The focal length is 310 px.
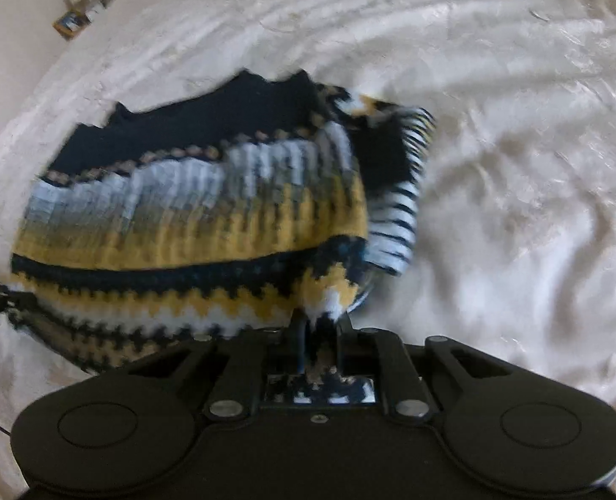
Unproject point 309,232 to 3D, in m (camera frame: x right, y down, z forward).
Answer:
(0.001, -0.010, 0.171)

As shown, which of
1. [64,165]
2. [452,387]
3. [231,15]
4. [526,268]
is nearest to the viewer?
[452,387]

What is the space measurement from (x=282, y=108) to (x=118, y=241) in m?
0.158

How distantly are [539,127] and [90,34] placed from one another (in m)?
1.219

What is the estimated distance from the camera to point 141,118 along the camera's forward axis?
0.281 metres

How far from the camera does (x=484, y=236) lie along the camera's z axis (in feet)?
0.491

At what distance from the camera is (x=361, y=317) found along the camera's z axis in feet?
0.486

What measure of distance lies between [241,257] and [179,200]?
74 millimetres

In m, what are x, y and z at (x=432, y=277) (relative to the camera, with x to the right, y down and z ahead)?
(0.062, 0.014, 0.148)

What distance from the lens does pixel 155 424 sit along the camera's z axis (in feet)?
0.158

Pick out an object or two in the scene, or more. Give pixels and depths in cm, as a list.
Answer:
- white bedspread (507, 178): 15.9 cm

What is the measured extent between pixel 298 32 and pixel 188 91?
135 millimetres

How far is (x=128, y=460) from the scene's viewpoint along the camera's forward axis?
0.038 m

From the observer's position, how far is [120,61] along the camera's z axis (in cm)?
41.1

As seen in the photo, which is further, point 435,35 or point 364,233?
point 435,35

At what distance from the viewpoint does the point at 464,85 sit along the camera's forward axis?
0.197m

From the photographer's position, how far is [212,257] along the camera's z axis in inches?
7.07

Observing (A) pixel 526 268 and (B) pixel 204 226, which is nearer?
(A) pixel 526 268
